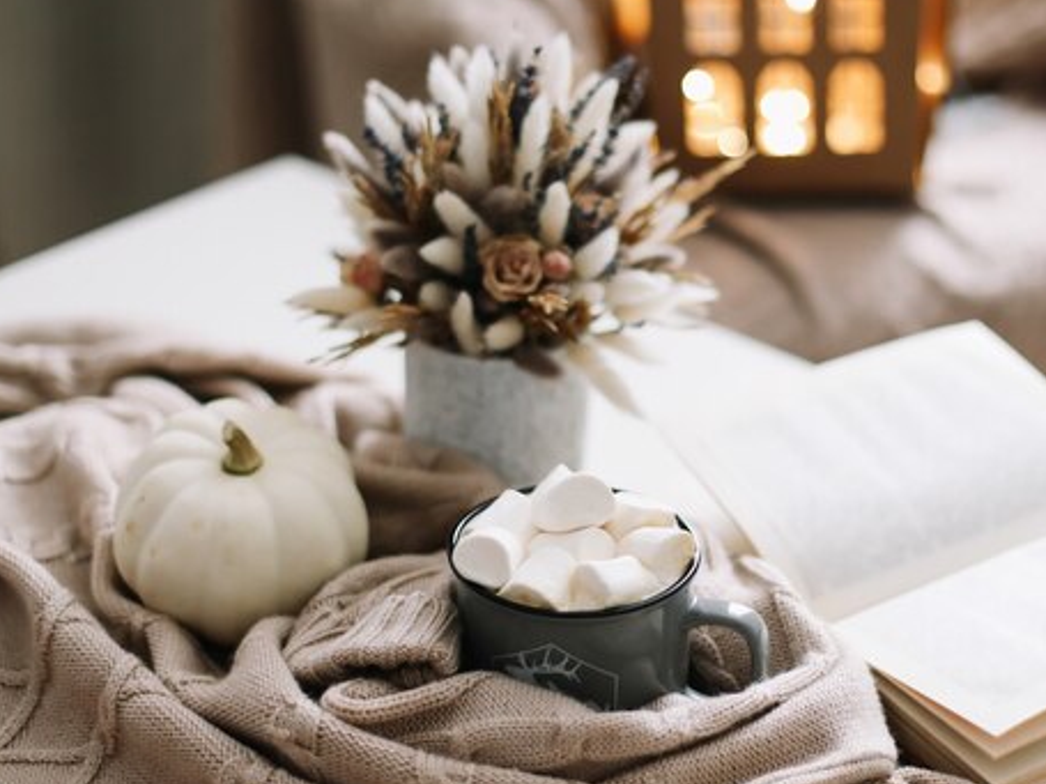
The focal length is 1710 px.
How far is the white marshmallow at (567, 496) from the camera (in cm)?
79.1
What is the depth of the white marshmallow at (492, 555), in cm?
77.5
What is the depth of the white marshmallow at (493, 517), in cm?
81.2
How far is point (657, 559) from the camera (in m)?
0.782
